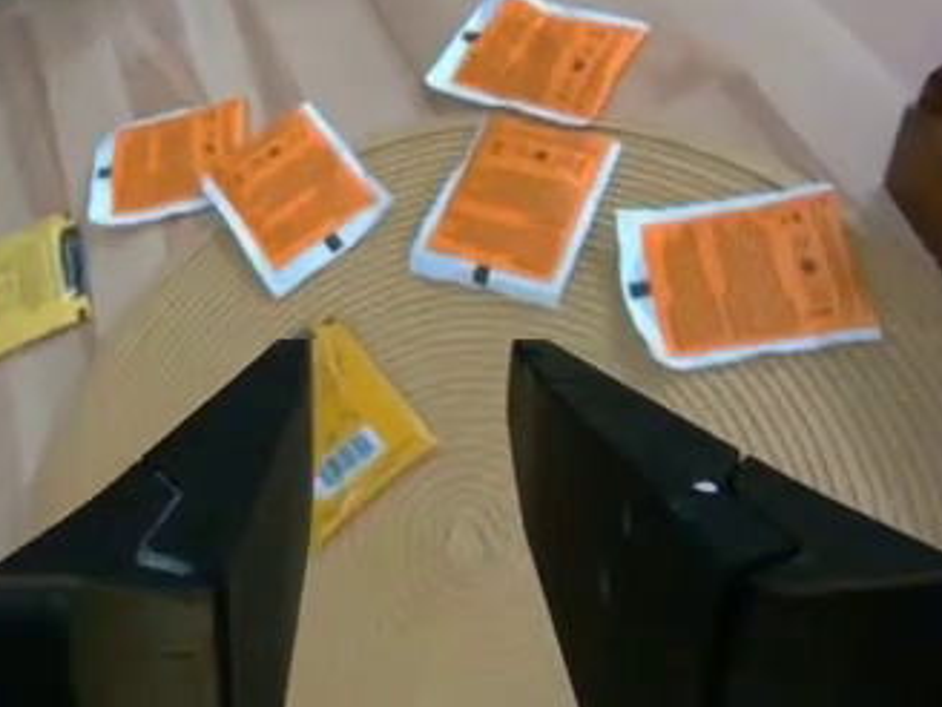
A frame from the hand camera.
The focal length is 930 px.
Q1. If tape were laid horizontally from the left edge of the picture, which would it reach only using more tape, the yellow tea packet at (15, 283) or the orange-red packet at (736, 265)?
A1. the orange-red packet

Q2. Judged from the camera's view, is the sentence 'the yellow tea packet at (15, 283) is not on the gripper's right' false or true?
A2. true

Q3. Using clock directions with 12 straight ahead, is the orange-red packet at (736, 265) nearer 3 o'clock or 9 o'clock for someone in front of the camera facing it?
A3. 9 o'clock

